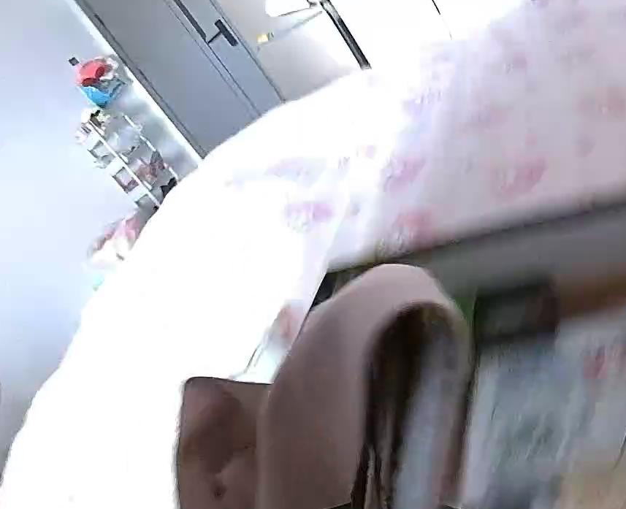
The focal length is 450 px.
Of the spot at pixel (302,134) and the small shelf near (120,139), the one sitting further away is the small shelf near (120,139).
The camera is separated from the spot at pixel (356,227) by five hundred eighty-four millimetres.
The depth of the spot at pixel (281,250) is six hundred forty-six millimetres.
The real-world distance between the small shelf near (120,139) and the spot at pixel (281,250) is approximately two thousand ninety-four millimetres.
Compared with the spot at pixel (124,494), the spot at pixel (42,127) is farther from the lens by one thousand five hundred seventy-nine millimetres.
